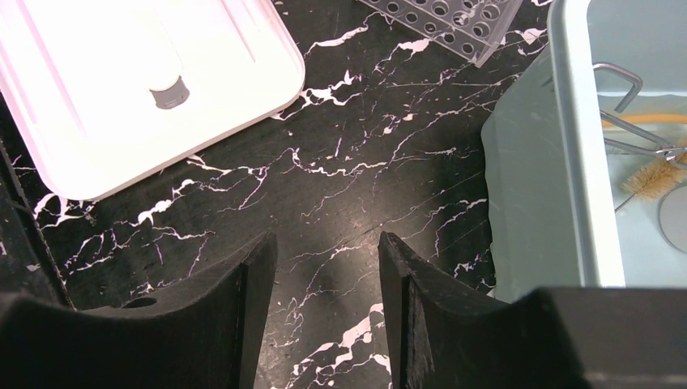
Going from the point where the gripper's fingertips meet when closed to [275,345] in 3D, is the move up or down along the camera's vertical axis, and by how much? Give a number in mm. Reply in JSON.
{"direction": "down", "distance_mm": 95}

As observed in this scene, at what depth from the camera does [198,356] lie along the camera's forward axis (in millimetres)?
67

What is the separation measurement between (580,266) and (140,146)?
30.1cm

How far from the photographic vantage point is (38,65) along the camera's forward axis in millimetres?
284

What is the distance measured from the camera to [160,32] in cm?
29.7

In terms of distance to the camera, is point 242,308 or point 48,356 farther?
point 242,308

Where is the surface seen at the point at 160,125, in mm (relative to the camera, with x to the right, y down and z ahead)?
(-148, -59, 282)

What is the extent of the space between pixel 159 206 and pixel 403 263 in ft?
0.791

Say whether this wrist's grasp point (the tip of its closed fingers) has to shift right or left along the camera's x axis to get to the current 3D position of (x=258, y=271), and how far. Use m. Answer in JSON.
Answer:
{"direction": "left", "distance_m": 0.020}

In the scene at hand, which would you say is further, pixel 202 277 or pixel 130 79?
pixel 130 79

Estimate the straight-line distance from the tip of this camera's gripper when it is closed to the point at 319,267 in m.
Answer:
0.135

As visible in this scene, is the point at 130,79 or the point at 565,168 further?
the point at 130,79

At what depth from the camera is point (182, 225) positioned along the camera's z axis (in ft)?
0.910

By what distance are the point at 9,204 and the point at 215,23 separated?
0.219 meters

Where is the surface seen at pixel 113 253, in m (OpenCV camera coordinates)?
(-0.179, 0.043, 0.271)

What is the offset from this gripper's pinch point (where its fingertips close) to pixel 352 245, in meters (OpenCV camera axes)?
(0.015, 0.020, 0.134)

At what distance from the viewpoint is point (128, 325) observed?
46 millimetres

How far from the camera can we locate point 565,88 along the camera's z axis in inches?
6.25

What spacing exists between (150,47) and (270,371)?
0.282 metres

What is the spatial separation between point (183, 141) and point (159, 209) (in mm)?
58

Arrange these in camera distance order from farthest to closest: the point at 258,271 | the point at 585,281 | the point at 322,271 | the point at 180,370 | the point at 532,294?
the point at 322,271, the point at 585,281, the point at 258,271, the point at 180,370, the point at 532,294

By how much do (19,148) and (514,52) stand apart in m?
0.428

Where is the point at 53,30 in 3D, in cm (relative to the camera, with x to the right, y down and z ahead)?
(-24.3, -14.0, 29.1)

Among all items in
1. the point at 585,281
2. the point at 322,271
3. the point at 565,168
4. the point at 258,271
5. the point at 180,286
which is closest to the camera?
the point at 180,286

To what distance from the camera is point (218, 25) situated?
0.983 ft

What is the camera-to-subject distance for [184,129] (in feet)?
0.918

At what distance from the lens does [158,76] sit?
0.290 m
